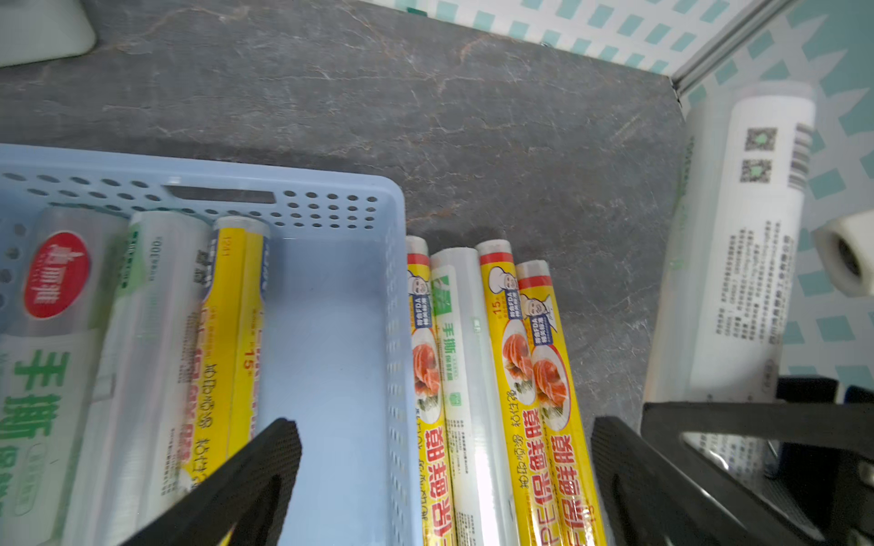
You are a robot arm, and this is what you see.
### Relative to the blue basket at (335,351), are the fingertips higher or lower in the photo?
lower

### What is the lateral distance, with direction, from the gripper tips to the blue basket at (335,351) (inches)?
left 3.5 inches

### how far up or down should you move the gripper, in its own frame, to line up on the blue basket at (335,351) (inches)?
down 3.6 inches

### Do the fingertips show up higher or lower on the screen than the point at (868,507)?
higher

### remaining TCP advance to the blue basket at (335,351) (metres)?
0.139 metres

